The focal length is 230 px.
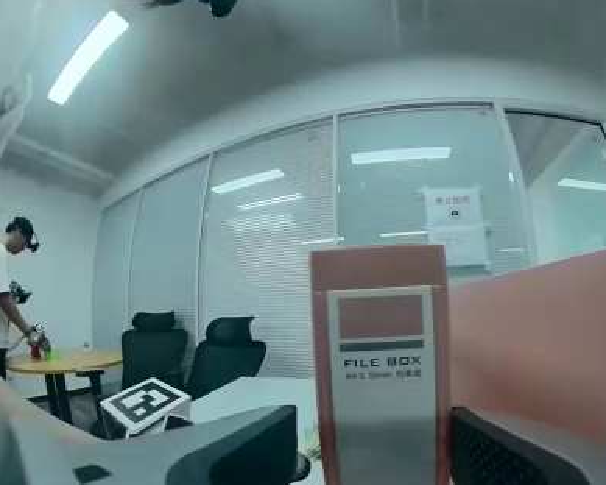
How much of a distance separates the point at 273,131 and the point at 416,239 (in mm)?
1360

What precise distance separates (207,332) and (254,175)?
1138 mm

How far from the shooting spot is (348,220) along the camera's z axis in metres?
1.404

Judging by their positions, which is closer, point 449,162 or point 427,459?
point 427,459

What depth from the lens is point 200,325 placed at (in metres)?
1.707

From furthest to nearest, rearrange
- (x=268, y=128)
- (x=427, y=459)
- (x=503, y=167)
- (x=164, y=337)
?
(x=268, y=128)
(x=164, y=337)
(x=503, y=167)
(x=427, y=459)

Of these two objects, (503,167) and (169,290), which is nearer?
(503,167)

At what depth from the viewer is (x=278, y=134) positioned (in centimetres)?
185.0

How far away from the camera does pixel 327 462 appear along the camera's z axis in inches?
2.60

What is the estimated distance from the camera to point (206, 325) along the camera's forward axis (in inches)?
66.13

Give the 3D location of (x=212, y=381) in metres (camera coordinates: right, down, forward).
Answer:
(-0.521, 0.707, 1.138)

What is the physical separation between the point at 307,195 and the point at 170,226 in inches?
53.35

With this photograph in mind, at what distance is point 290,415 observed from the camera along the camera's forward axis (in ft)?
0.251

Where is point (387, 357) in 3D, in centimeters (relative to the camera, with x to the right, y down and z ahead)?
(2.8, 4.0, 7.1)

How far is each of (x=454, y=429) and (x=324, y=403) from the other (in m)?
0.050

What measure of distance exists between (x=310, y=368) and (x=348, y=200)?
1036 millimetres

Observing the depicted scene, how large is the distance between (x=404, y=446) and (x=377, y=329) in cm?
4.6

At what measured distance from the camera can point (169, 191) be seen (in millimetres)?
2306

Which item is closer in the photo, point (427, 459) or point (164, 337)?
point (427, 459)

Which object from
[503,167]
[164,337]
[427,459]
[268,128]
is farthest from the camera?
[268,128]

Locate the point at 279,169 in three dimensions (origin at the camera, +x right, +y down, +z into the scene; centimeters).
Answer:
(-17.4, -52.1, 173.9)

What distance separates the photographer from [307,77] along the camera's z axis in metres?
1.907

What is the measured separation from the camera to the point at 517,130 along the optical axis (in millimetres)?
1173
